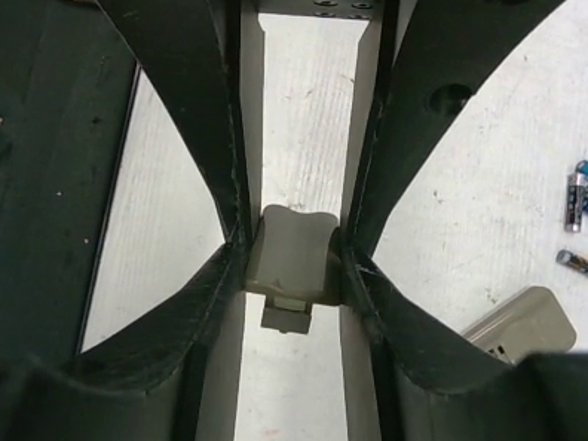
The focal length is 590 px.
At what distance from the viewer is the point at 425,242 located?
40.4 centimetres

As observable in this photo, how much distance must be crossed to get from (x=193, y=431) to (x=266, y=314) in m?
0.065

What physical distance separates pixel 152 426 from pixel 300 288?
85 mm

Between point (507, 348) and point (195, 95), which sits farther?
point (507, 348)

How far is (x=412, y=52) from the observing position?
3.91 inches

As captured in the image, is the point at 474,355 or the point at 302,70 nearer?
the point at 474,355

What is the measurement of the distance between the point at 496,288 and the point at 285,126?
0.185 metres

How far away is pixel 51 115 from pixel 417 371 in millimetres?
356

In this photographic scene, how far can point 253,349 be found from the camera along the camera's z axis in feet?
1.262

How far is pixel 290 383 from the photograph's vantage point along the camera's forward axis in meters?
0.386

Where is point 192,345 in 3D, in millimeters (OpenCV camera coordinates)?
(-15, 18, 86)

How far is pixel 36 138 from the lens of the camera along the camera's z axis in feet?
1.215

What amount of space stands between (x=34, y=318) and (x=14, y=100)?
138 mm

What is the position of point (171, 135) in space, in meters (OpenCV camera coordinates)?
(-0.081, -0.056, 0.385)

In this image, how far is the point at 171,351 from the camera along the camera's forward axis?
0.274 ft

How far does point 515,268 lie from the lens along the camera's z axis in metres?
0.412

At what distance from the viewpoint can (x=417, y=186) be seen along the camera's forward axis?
0.406 meters

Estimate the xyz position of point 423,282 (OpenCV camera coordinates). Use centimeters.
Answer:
(8.9, 4.2, 40.3)

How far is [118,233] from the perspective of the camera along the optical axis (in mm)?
377

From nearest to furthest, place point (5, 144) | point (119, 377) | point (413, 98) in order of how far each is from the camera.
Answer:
point (119, 377), point (413, 98), point (5, 144)

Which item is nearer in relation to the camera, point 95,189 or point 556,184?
point 95,189

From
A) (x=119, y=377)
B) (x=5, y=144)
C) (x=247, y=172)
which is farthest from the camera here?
(x=5, y=144)

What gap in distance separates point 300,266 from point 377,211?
0.024m
